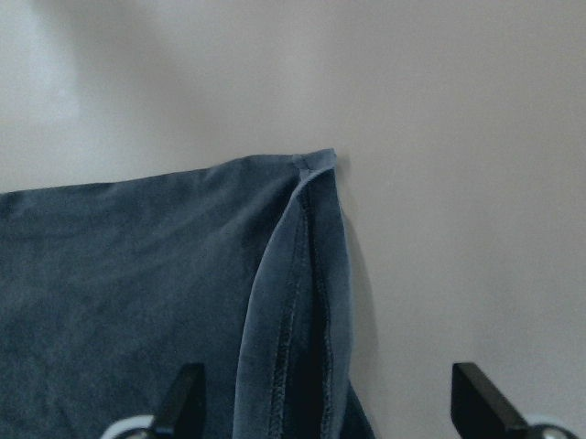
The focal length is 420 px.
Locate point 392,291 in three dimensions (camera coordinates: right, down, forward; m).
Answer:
(0.049, 0.037, 0.211)

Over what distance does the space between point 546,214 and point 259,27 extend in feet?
0.796

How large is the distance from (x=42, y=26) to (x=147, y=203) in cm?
20.3

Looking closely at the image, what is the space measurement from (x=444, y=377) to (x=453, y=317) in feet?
0.096

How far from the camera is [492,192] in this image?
243 millimetres

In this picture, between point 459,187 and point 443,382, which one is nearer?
point 443,382

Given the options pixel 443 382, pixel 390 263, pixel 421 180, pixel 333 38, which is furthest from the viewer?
pixel 333 38

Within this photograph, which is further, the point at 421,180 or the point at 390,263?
the point at 421,180

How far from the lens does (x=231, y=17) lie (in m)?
0.338

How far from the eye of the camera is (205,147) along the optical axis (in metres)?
0.264

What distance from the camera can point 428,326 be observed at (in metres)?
0.202

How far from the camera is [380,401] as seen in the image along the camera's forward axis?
0.600 ft

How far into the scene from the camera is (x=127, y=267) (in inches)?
8.52

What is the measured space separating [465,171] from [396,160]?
4.1cm

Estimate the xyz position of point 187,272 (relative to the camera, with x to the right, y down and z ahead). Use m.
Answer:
(-0.053, 0.027, 0.211)

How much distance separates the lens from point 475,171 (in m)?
0.251

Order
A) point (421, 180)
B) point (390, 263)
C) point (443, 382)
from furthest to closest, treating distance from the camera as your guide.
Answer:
point (421, 180)
point (390, 263)
point (443, 382)

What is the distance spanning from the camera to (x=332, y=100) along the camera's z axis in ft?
0.941

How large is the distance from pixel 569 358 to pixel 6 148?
0.331 meters

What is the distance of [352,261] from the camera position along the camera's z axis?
0.220 m

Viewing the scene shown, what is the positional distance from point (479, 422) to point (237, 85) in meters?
0.250

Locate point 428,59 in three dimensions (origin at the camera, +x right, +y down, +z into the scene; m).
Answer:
(0.096, -0.114, 0.304)

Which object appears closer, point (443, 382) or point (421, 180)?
point (443, 382)
